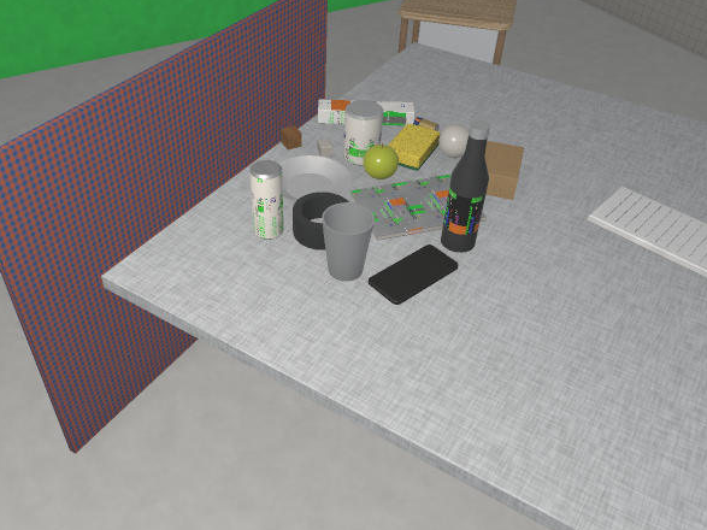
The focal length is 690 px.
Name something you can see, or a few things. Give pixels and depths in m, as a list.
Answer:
- cup [347, 246]: 1.071 m
- box [502, 169]: 1.316 m
- can [361, 129]: 1.329 m
- sponge [414, 146]: 1.392 m

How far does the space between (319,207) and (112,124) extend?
1.607 feet

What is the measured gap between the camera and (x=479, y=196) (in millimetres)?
1129

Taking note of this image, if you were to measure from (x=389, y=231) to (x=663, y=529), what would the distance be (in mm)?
612

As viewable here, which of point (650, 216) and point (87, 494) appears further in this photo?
point (87, 494)

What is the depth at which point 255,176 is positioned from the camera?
3.663 ft

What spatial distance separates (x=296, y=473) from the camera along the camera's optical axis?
1.69 meters

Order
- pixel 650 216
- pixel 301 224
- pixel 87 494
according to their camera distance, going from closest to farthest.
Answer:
1. pixel 301 224
2. pixel 650 216
3. pixel 87 494

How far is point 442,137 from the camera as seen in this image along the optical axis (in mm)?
1393

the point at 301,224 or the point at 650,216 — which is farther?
the point at 650,216

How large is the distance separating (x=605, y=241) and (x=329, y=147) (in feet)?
1.80

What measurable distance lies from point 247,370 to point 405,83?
877 mm

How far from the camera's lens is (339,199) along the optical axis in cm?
121.9

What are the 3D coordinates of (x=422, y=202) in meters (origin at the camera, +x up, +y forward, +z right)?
(0.115, 1.288, 0.126)

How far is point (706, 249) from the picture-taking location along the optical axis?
1.21 m

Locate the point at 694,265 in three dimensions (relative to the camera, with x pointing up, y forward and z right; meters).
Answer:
(-0.001, 1.186, 0.568)

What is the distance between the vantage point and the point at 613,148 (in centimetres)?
147.8

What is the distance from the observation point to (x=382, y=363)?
1007 millimetres
